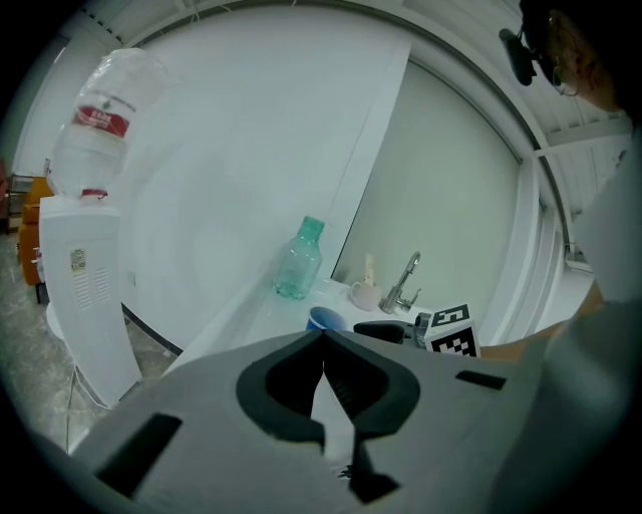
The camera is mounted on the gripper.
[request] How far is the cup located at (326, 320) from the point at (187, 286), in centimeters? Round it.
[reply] Roughly 70 centimeters.
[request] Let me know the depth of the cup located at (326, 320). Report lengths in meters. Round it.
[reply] Roughly 0.27 meters.
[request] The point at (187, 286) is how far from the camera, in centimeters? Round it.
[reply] Roughly 56 centimeters.
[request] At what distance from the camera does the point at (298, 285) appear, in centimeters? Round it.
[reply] Roughly 43 centimeters.
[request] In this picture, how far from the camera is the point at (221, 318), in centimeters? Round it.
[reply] Roughly 21 centimeters.
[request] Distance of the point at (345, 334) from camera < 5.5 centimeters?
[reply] No.
